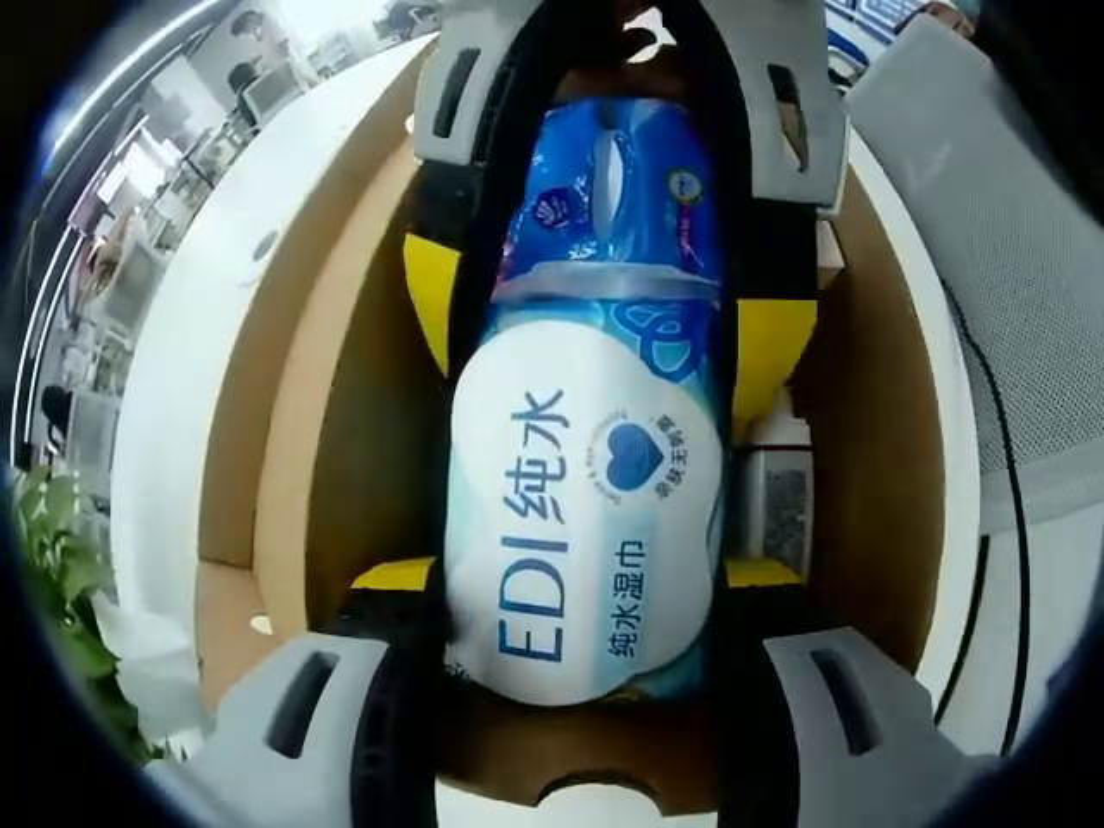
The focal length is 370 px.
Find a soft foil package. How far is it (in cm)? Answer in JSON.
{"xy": [583, 530], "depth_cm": 8.5}
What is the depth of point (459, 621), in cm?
8.4
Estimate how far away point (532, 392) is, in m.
0.096
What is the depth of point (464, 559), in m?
0.088
